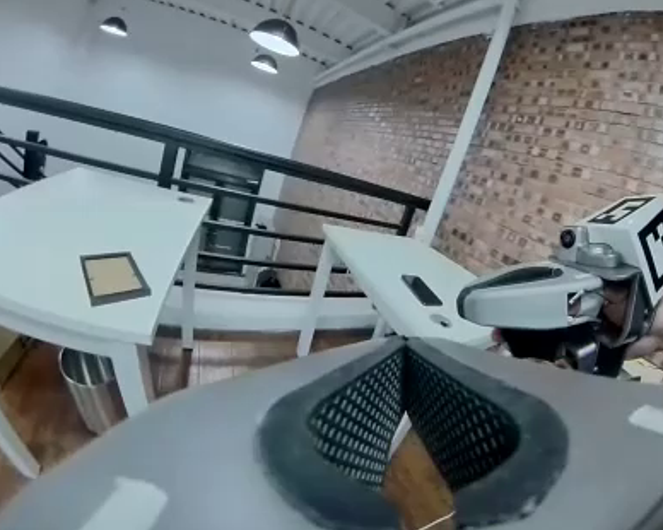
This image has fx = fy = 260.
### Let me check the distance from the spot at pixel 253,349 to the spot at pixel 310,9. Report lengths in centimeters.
about 442.8 centimeters

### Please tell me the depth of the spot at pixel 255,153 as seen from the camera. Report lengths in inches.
about 48.0 inches

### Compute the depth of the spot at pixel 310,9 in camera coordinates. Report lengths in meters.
about 2.816 meters

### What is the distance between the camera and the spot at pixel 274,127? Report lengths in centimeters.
about 565.5 centimeters

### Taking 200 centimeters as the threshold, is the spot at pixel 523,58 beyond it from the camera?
no

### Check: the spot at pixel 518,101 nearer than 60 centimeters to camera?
no

